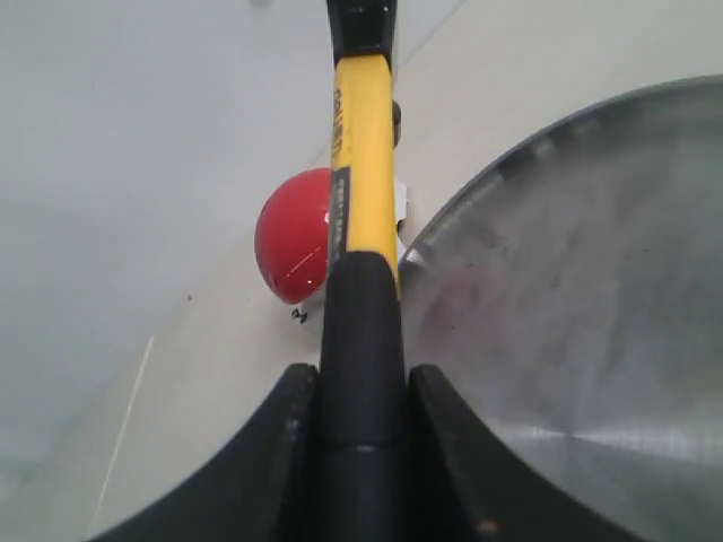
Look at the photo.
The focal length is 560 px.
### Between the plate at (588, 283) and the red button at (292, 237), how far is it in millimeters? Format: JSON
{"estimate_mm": 169}

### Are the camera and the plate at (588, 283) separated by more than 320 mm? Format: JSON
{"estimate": false}

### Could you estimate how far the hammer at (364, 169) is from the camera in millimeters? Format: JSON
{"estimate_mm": 127}

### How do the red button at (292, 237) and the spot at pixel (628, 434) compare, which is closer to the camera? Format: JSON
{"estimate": "spot at pixel (628, 434)"}

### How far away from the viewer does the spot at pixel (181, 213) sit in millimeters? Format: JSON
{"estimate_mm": 621}

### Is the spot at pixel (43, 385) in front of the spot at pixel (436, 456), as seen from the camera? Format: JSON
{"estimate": false}

